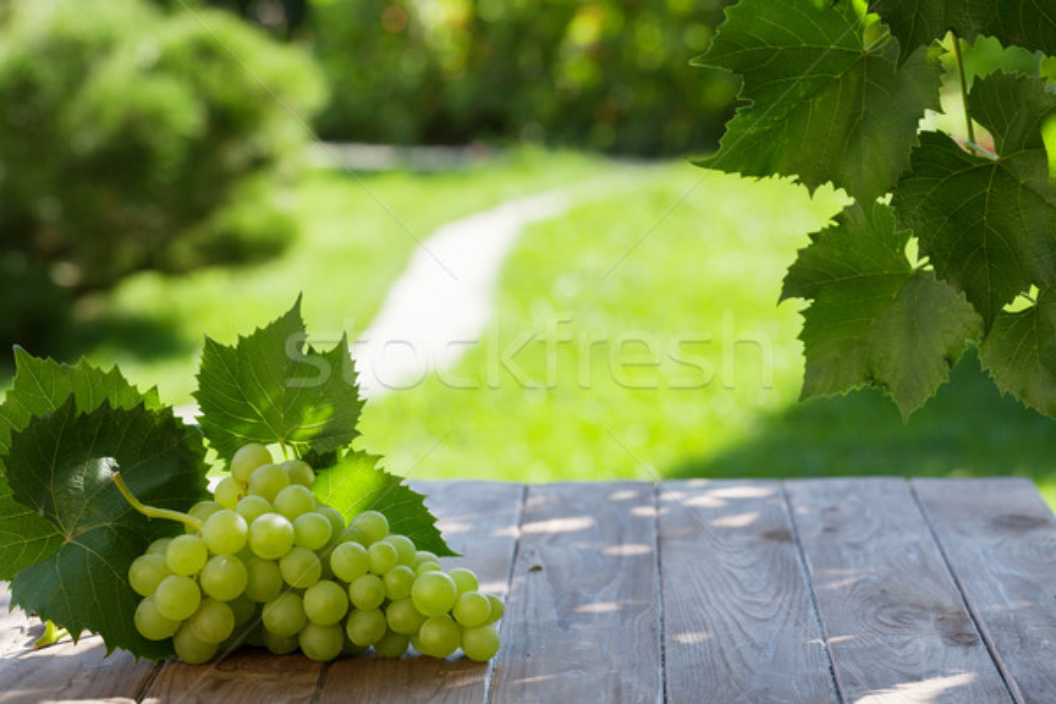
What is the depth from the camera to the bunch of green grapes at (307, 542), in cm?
143.0
